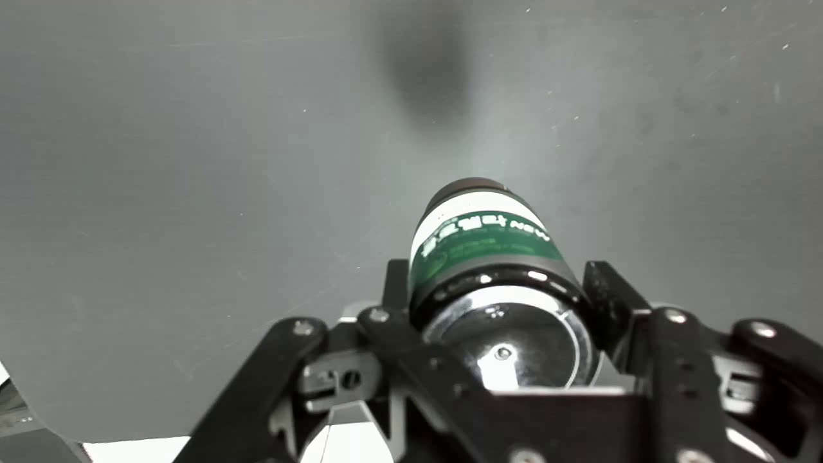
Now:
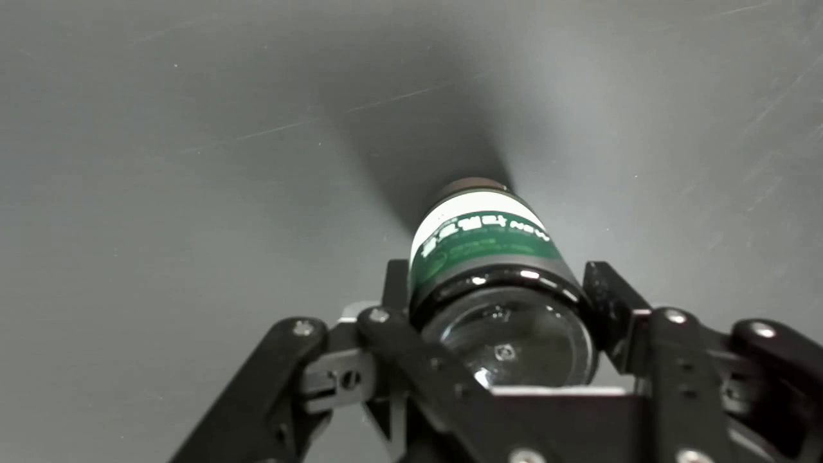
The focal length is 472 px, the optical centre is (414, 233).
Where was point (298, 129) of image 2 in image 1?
[205, 46]
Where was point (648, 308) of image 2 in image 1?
on the gripper
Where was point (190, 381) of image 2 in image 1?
[108, 225]
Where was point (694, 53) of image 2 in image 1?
[472, 44]
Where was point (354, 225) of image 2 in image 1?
[241, 123]
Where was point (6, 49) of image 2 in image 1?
out of view
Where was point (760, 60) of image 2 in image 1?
[512, 57]
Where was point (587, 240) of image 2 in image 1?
[401, 161]
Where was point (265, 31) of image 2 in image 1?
out of view
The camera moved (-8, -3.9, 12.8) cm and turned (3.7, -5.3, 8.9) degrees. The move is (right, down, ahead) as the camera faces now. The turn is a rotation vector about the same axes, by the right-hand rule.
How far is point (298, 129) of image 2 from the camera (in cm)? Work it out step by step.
In image 1: (205, 46)
Lens distortion: small
Without the rotation = (205, 46) rotated by (-3.7, 5.3, -8.9) degrees = (237, 116)
Parallax in x = 237 - 298 = -61 px
Pixels from centre = 237 - 414 = -177 px
Depth = (focal length * move right - pixels from centre * move ahead) / parallax = (472 * (-8) - (-177) * 12.8) / (-61) = (-3776 - (-2265.6)) / (-61) = -1510.4 / (-61) = 24.8 cm
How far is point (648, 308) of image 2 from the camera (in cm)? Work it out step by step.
In image 1: it moves with the camera, so can't triangulate
Depth by eye: about 13.0 cm
